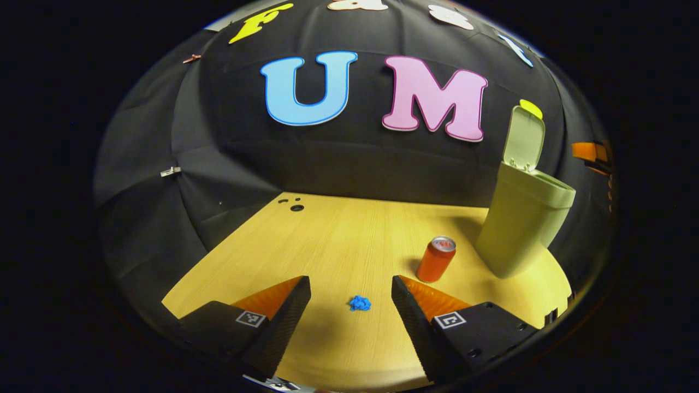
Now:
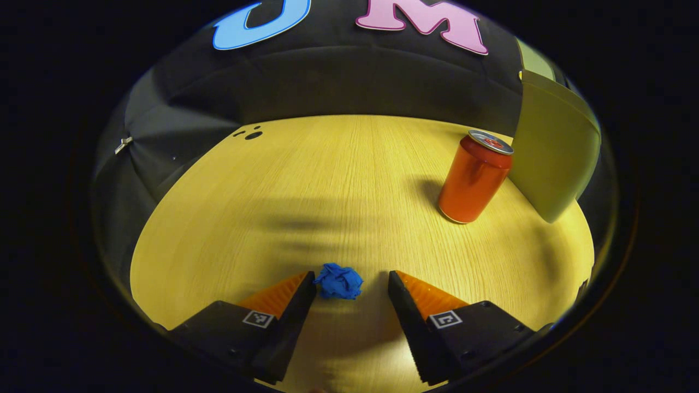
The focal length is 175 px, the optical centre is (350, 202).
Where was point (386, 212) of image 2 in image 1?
[387, 276]
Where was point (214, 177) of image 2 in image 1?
[272, 237]
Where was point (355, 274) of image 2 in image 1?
[368, 303]
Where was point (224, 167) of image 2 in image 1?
[279, 231]
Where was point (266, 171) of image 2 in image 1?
[315, 243]
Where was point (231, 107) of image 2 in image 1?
[277, 174]
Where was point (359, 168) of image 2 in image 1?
[374, 248]
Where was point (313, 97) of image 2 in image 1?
[345, 184]
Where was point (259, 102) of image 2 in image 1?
[302, 179]
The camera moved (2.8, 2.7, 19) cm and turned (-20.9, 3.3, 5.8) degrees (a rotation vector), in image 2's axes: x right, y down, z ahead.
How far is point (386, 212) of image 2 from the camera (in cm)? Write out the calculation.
In image 1: (387, 276)
Lens distortion: too large to triangulate
Depth by eye ≈ 20.6 cm
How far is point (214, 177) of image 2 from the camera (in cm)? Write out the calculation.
In image 1: (272, 237)
Lens distortion: too large to triangulate
Depth by eye ≈ 27.7 cm
